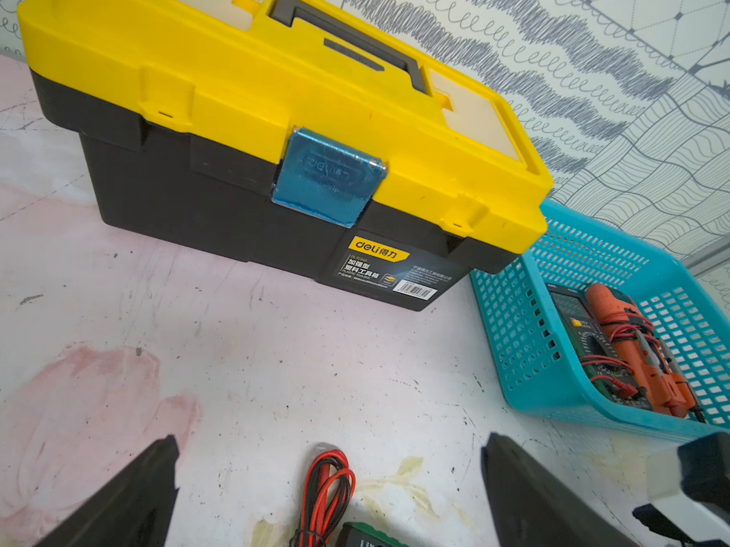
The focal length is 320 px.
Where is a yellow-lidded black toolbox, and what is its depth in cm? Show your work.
Location: (275, 117)
Opposite edges: (26, 57), (541, 202)
Size in pixels = √((541 - 26)² + (202 - 57)²) = 535 px
Physical size ≈ 33.1 cm
Distance from the camera = focal length × physical size / size in pixels = 320 × 33.1 / 535 = 19.8 cm
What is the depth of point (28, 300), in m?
0.234
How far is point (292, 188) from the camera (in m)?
0.224
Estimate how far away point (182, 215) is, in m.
0.268
